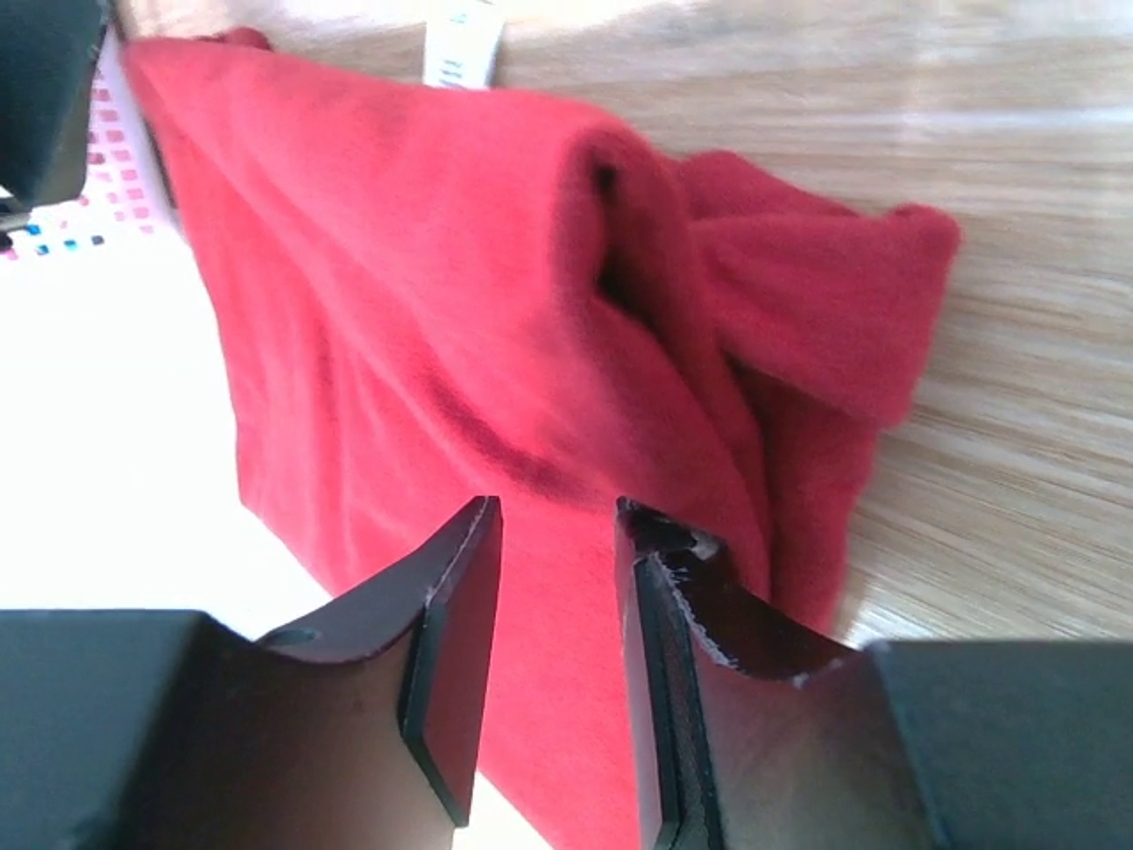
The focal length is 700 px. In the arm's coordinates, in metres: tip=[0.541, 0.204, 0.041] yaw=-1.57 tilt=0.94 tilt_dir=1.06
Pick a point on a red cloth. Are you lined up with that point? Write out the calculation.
Red cloth: at (685, 337)
Where the gripper would land, going straight down: (559, 506)
Gap right in the image ≈ 0.030 m
Gap up in the image ≈ 0.046 m
Image right, in the arm's axes = (cos(yaw), sin(yaw)) = (cos(-1.57), sin(-1.57)) = (0.001, -1.000)
Image up, in the arm's axes = (-sin(yaw), cos(yaw)) = (1.000, 0.001)
Move = gap right * image right + gap up * image up = 0.030 * (0.001, -1.000) + 0.046 * (1.000, 0.001) = (0.046, -0.030) m
New position = tip + move = (0.541, 0.204) + (0.046, -0.030) = (0.587, 0.174) m
Distance to move = sqrt(0.046^2 + (-0.030)^2) = 0.055 m
Lined up (within 0.02 m)? 0.055 >= 0.02, so no
